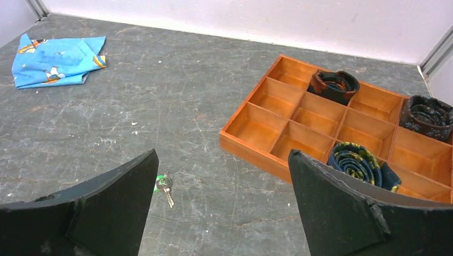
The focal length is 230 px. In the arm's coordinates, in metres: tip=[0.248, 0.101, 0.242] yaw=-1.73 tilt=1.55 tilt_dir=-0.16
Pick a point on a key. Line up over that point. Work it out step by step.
Key: pixel (164, 182)
Spot straight below the gripper: (227, 239)
Error right in the image: about -0.105 m
Error up in the image: about 0.086 m
Image right, in the arm's axes = (cos(yaw), sin(yaw)) = (cos(-1.73), sin(-1.73)) = (-0.159, -0.987)
Image up, in the arm's axes = (-sin(yaw), cos(yaw)) = (0.987, -0.159)
Move = error right * image right + error up * image up = -0.105 * (-0.159, -0.987) + 0.086 * (0.987, -0.159) = (0.102, 0.090) m
Goal = tip + move = (0.248, 0.101) + (0.102, 0.090) = (0.350, 0.191) m
Length of the move = sqrt(0.102^2 + 0.090^2) = 0.136 m
Already lined up (within 0.02 m)? 0.136 >= 0.02, so no
